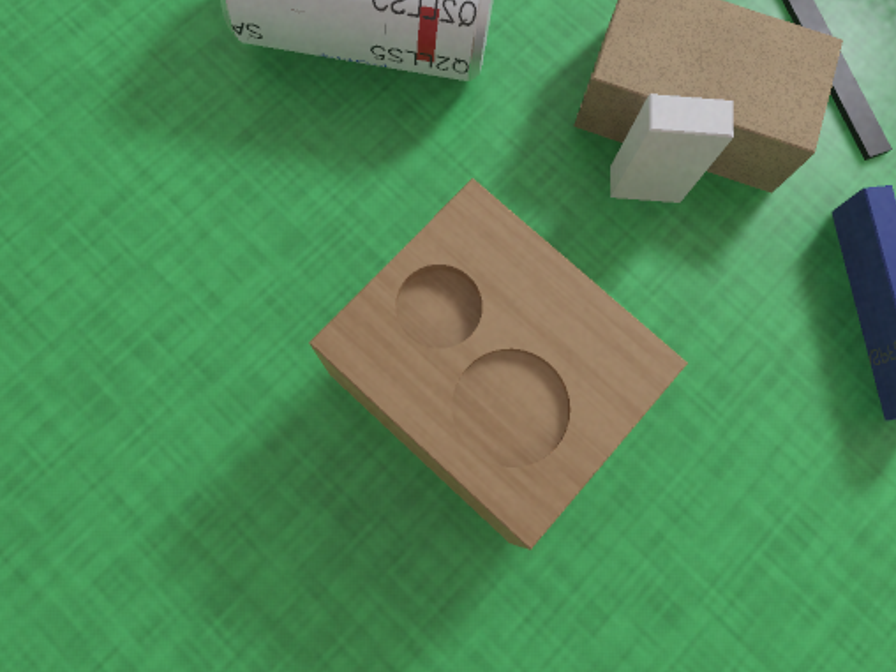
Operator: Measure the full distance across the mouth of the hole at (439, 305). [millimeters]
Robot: 33 mm
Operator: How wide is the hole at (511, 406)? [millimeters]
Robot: 44 mm
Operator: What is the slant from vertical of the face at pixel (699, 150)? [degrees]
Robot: 0 degrees
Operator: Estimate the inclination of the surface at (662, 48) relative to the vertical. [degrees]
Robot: 90 degrees
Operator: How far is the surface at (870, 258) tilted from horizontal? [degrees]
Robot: 90 degrees
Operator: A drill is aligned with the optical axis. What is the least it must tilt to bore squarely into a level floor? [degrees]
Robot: 13 degrees
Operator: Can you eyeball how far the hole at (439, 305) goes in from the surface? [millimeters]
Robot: 8 mm
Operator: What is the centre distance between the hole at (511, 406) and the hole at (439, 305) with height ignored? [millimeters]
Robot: 47 mm
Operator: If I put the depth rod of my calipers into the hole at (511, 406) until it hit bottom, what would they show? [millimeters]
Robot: 4 mm
